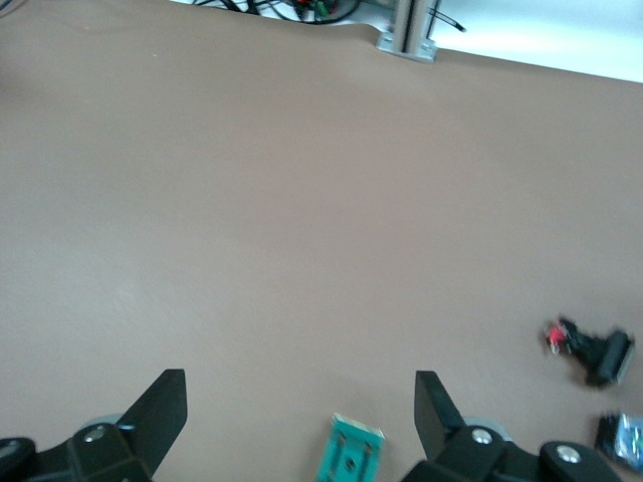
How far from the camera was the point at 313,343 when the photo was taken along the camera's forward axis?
38.1 centimetres

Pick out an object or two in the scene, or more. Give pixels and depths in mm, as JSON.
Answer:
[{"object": "load switch", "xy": [352, 454], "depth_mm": 297}]

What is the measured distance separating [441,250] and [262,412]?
0.803 ft

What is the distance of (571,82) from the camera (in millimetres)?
529

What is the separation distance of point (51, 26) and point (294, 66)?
0.40m

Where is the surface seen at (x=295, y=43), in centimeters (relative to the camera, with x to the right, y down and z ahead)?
(-4.3, -30.0, 57.5)

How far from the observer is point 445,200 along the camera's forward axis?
0.45 meters

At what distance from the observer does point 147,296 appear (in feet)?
1.33

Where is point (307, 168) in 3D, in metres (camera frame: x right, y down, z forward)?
(-0.020, -0.094, 0.475)

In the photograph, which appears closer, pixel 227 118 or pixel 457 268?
pixel 457 268

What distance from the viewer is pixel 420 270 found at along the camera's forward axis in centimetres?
41.3

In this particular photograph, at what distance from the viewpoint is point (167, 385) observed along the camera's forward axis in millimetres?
134

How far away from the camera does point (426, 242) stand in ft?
1.40

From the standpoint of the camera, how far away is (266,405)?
1.172ft

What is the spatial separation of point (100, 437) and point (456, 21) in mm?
679

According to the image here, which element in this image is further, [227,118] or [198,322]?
[227,118]

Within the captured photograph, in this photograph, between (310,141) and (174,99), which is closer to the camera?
(310,141)

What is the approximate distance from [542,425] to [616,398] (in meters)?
0.08
